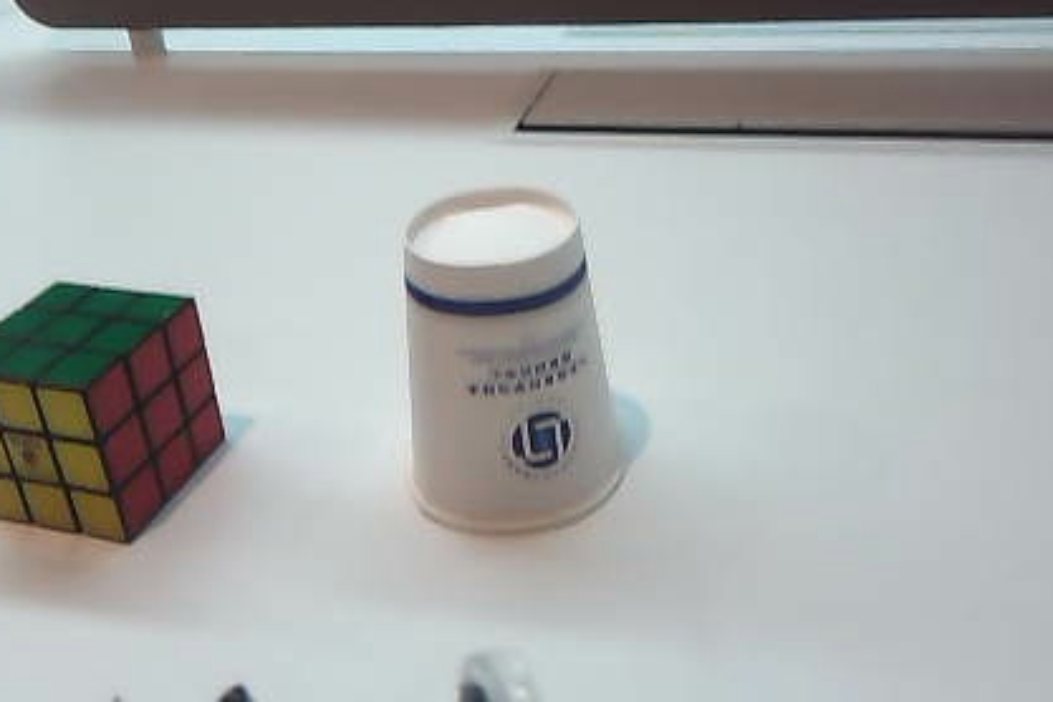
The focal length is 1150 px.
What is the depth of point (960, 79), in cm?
63.6
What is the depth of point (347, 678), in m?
0.305
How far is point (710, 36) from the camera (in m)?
0.748
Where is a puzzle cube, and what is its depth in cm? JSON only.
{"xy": [82, 402], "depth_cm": 33.8}
